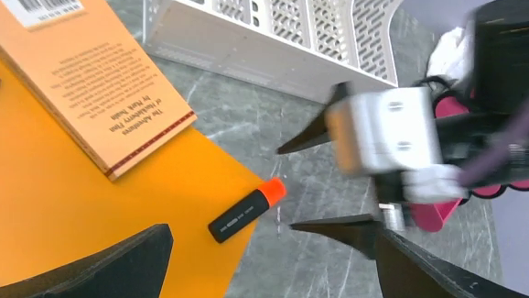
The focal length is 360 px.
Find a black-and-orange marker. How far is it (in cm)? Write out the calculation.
Pixel: (272, 192)
Opposite edges: (240, 200), (254, 219)
Apparent size = sqrt((254 - 240)**2 + (219 - 200)**2) = 24 px
Actual size ~ 2.6 cm
Distance = focal length * actual size / apparent size = 360 * 2.6 / 24 = 39.0 cm
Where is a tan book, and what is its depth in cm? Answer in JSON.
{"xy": [60, 36], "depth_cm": 30.5}
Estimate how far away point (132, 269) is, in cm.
11.3
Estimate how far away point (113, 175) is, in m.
0.312
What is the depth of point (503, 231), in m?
0.795
